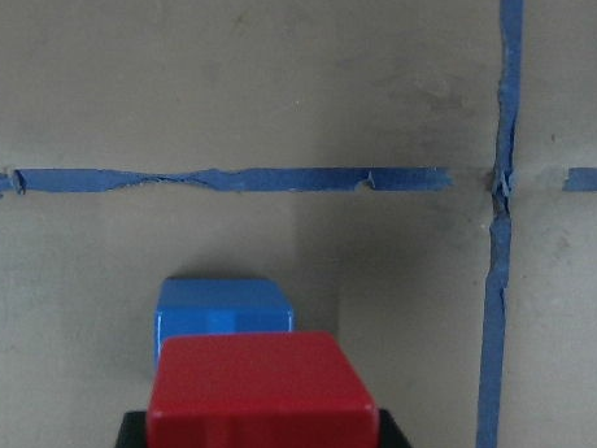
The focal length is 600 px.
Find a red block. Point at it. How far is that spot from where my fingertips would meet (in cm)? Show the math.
Where the fingertips would meet: pixel (256, 443), depth ≈ 16.0 cm
Red block: pixel (262, 427), depth ≈ 12.9 cm
Forward = object depth - fingertip depth = 12.9 - 16.0 = -3.1 cm
Right of the fingertips ≈ -0.1 cm
Down from the fingertips ≈ -1.4 cm
Straight-line distance = √(forward² + right² + down²) = √((-3.1)² + (-0.1)² + (-1.4)²) = 3.4 cm
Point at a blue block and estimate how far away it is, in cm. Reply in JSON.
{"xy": [192, 307], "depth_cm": 21.9}
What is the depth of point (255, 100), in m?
0.252
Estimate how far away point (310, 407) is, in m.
0.130
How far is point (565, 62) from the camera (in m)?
0.253
